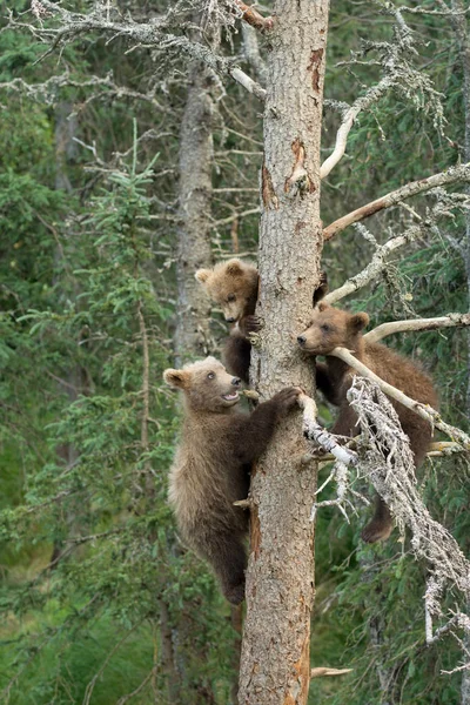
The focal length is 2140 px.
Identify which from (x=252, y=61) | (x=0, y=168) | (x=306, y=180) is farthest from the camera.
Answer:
(x=0, y=168)

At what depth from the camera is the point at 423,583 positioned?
62.0 ft

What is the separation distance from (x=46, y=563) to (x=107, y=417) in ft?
33.3

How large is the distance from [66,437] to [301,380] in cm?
825

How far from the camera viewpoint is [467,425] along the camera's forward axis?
58.0 feet

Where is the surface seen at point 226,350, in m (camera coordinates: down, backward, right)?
(-0.01, -15.48, -0.06)

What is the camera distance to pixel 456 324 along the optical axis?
1255 centimetres

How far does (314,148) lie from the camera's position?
1273 cm

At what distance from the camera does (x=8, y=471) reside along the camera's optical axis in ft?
104

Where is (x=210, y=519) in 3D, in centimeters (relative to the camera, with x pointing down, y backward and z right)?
(112, -1434, -16)

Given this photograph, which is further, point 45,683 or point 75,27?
point 45,683

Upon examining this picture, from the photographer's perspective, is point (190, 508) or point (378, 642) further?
point (378, 642)

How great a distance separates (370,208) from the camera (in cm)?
1301

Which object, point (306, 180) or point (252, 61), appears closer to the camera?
point (306, 180)

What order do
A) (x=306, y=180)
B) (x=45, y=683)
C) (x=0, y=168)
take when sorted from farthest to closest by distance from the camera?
(x=0, y=168) > (x=45, y=683) > (x=306, y=180)

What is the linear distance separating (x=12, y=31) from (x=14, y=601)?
6788 mm

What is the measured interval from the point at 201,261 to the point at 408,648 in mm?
6829

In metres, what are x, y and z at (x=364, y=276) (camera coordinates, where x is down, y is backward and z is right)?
(-0.45, -12.80, 0.77)

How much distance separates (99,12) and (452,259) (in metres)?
4.81

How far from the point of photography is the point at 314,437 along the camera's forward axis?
1080 cm

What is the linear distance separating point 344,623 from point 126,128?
8.94 metres

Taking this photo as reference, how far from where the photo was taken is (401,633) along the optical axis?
18.1 metres

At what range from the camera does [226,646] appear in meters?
22.0
